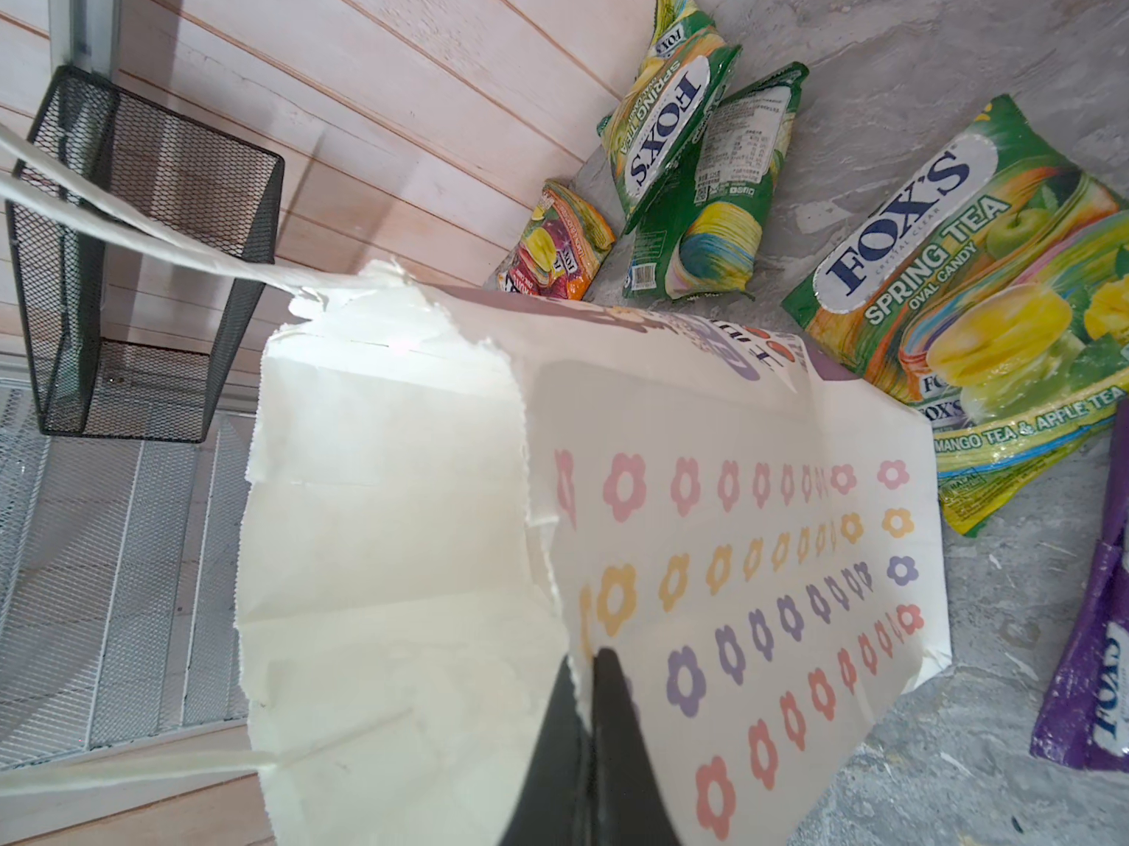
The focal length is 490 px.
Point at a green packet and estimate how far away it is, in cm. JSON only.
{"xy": [1012, 301], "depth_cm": 21.5}
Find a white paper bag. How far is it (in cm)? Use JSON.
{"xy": [540, 479], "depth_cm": 8.2}
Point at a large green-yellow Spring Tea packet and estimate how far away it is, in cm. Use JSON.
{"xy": [657, 120], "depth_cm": 36.5}
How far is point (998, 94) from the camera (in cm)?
25.6
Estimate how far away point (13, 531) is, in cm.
49.8
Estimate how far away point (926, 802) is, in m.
0.239
